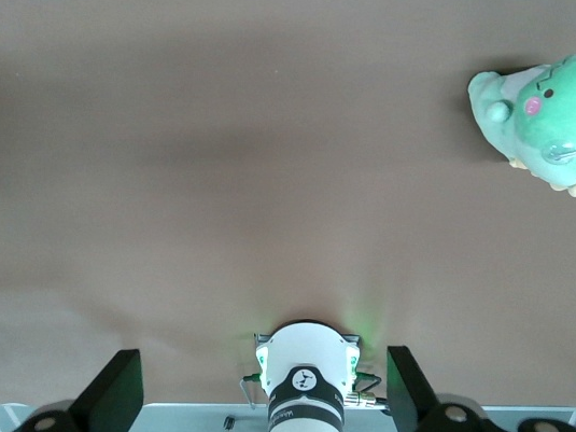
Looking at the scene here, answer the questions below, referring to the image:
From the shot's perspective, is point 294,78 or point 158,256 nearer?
point 294,78

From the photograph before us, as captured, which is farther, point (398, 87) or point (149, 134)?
point (149, 134)

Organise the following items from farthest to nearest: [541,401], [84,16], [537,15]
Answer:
1. [541,401]
2. [84,16]
3. [537,15]

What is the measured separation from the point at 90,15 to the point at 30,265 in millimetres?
442

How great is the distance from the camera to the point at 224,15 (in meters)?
0.487

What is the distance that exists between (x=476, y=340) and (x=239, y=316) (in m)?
0.422

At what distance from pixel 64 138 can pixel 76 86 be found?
3.23 inches

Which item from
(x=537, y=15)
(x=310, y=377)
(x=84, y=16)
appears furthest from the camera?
(x=310, y=377)

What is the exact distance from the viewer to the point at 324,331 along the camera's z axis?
72.8 centimetres

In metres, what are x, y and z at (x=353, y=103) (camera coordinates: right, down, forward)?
(0.085, -0.145, 0.532)

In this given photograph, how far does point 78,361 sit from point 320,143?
0.666m

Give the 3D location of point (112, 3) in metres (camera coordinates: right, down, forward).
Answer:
(-0.209, -0.254, 0.488)

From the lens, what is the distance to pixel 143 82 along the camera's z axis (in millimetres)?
536

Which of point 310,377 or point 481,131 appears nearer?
point 481,131

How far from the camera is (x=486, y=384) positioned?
796 millimetres

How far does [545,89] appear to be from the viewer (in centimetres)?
37.7

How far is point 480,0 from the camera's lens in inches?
18.09

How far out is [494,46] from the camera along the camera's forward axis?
484mm

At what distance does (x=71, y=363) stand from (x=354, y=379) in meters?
0.564

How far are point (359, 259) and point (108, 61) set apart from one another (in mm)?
453

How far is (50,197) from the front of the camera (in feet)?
2.095

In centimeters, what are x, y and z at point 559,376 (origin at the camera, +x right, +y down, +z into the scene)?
(50.7, 29.9, 77.4)

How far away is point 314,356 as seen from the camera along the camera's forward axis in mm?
692
